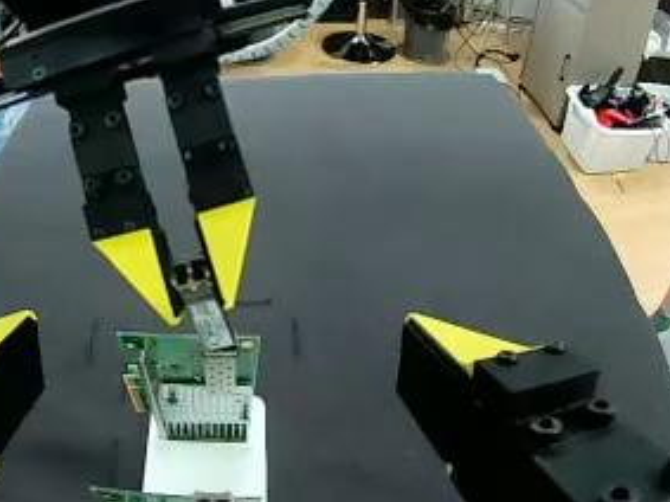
- What's the camera-distance offset of the point at [488, 174] beyond the point at [294, 249] (inches)?
- 3.6 in
- What's the camera-distance offset of the point at [451, 230] beyond the point at [517, 389] (inches)?
- 15.9 in
- What's the camera-distance offset of the point at [413, 8] beyond the point at [176, 178] (inches)?
- 66.3 in
- How far apart are the point at [451, 230] and the point at [294, 249] in real space, point to point (inches)?
- 6.1 in
- Tell me how far into the scene the point at [460, 50] sits, measured from the camera. [inches]
- 96.0 in
- Estimate the distance that separates the point at [488, 174] and the point at [460, 50]. [inches]
- 85.5 in
